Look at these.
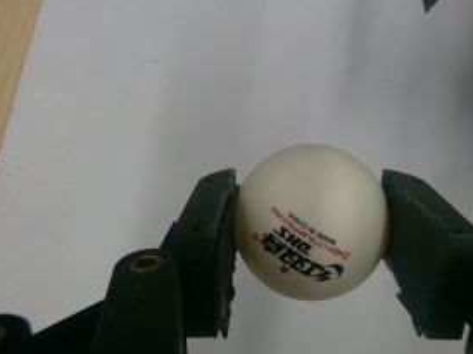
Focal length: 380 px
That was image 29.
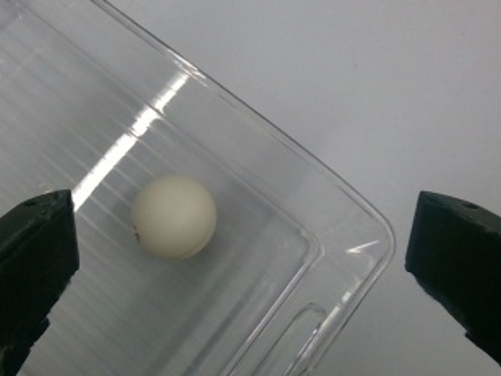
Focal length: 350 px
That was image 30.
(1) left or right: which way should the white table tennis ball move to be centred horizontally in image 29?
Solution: Left.
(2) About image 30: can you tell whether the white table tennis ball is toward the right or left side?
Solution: Left.
